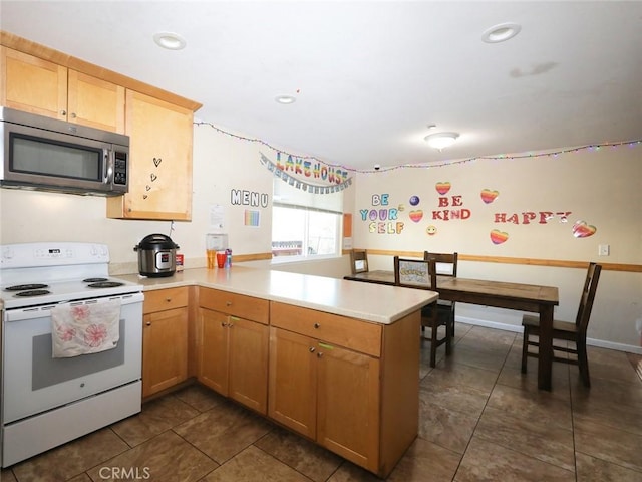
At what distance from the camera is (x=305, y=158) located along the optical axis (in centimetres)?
437

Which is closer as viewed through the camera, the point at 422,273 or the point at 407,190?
the point at 422,273

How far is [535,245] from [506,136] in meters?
1.49

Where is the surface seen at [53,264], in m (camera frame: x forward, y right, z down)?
(2.17, -1.80, 0.16)

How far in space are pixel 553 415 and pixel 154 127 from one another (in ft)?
11.7

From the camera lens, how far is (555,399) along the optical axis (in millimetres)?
2475

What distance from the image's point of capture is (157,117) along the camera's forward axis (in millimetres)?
2498

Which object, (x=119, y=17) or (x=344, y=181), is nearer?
(x=119, y=17)

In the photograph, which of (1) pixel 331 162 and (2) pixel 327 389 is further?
(1) pixel 331 162

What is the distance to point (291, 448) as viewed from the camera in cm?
187

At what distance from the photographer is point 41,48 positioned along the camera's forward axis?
188 cm

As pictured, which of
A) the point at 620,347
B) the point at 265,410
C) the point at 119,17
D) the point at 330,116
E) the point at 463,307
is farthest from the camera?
the point at 463,307

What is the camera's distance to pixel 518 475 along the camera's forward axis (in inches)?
66.6

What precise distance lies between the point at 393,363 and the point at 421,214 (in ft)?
11.5

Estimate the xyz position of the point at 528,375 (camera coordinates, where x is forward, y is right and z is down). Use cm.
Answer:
(288, 185, 119)

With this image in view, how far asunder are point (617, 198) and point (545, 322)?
204 cm

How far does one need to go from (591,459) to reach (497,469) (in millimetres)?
587

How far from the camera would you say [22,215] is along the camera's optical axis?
210cm

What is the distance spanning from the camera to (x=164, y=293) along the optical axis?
90.4 inches

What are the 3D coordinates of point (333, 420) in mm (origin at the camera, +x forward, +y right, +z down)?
(1714, 66, 949)

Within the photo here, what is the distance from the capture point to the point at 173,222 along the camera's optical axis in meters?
2.92

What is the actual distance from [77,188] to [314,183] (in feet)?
9.53

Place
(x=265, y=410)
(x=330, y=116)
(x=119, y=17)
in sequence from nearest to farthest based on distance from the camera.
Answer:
(x=119, y=17) → (x=265, y=410) → (x=330, y=116)
